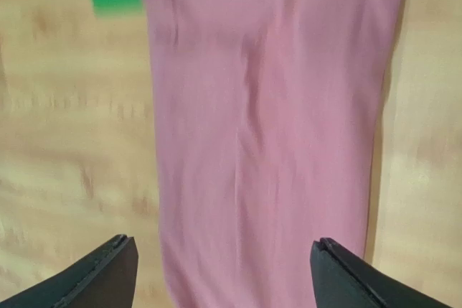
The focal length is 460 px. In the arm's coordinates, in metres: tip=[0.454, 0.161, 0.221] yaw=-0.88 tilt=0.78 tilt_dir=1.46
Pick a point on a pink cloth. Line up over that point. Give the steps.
Pink cloth: at (275, 2)
Going straight down, the gripper lands at: (400, 126)
Error right in the picture ~ -0.095 m
Error up in the picture ~ 0.078 m
Picture right, in the arm's axes = (cos(yaw), sin(yaw)) = (cos(-0.88), sin(-0.88)) = (0.637, -0.771)
Picture up, in the arm's axes = (-sin(yaw), cos(yaw)) = (0.771, 0.637)
Move = error right * picture right + error up * picture up = -0.095 * (0.637, -0.771) + 0.078 * (0.771, 0.637) = (0.000, 0.123) m
Target = tip + move = (0.454, 0.161) + (0.000, 0.123) = (0.454, 0.284) m
Length of the move = sqrt(0.000**2 + 0.123**2) = 0.123 m
Already lined up (within 0.02 m)? 0.123 >= 0.02, so no
